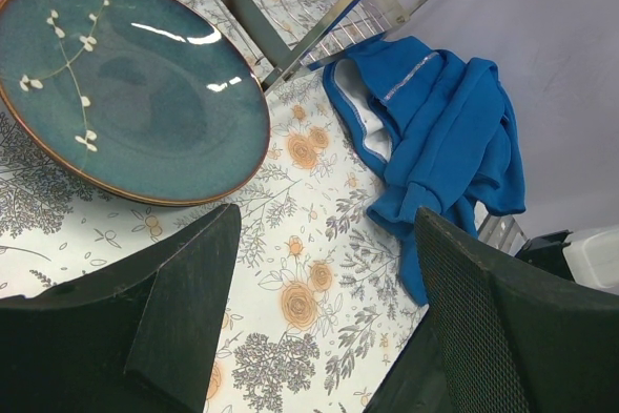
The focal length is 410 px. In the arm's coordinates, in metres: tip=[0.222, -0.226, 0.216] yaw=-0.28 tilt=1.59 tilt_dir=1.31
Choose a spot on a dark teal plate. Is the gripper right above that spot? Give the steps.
Dark teal plate: pixel (122, 82)
Going straight down, the gripper lands at: (123, 342)
Gap right in the picture ≈ -0.071 m
Gap up in the picture ≈ 0.179 m
Picture right, in the arm's axes = (cos(yaw), sin(yaw)) = (cos(-0.28), sin(-0.28)) = (0.961, -0.276)
Picture up, in the arm's axes = (-sin(yaw), cos(yaw)) = (0.276, 0.961)
Move = gap right × picture right + gap up × picture up = -0.071 × (0.961, -0.276) + 0.179 × (0.276, 0.961) = (-0.019, 0.192) m
Target = tip + move = (0.222, -0.226) + (-0.019, 0.192) = (0.203, -0.034) m
Length of the move = √((-0.019)² + 0.192²) = 0.193 m
Lined up (within 0.02 m)? 0.193 ≥ 0.02, so no
